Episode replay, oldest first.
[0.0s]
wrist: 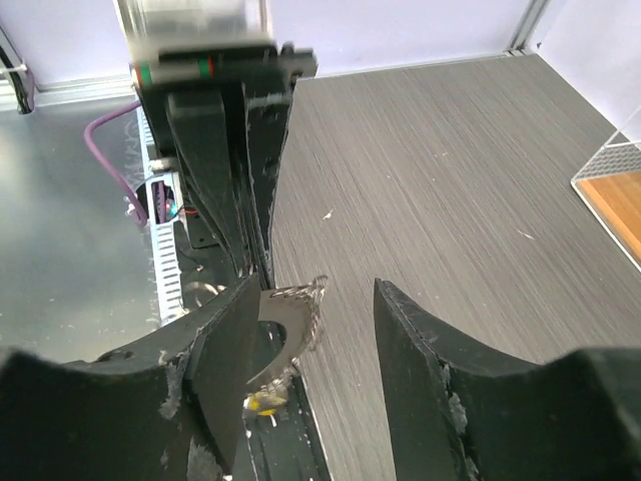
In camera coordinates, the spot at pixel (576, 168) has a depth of 659 mm.
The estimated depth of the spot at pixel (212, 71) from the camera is 154 mm.
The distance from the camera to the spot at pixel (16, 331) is 432 mm.
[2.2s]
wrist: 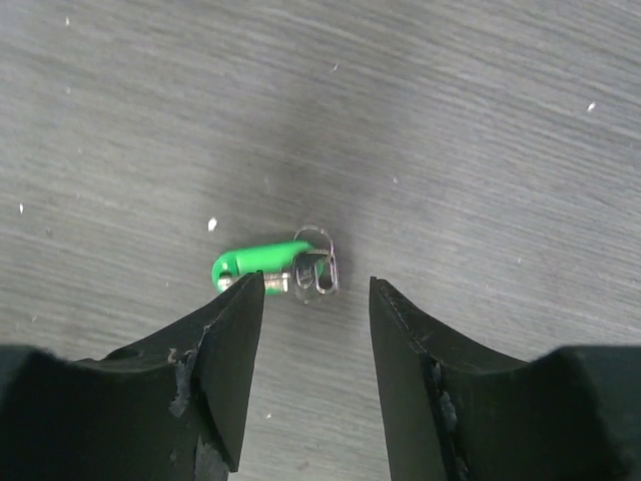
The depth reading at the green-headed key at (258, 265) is 171 mm.
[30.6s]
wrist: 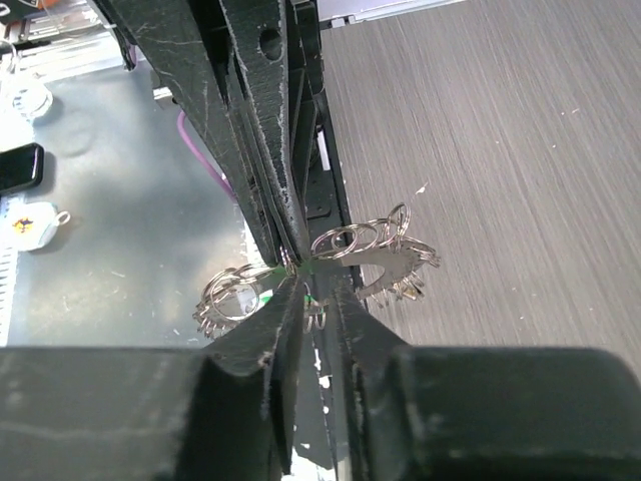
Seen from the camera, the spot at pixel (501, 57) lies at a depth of 583 mm.
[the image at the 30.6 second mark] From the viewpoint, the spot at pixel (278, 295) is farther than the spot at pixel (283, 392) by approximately 40 mm.
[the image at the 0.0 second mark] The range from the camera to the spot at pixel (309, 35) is 744 mm.
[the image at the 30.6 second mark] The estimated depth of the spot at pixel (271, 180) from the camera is 140 mm.
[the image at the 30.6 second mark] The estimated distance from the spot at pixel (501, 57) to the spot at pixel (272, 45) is 581 mm.
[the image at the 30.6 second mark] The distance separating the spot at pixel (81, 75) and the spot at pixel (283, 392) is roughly 764 mm.
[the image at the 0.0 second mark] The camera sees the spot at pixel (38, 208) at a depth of 526 mm.
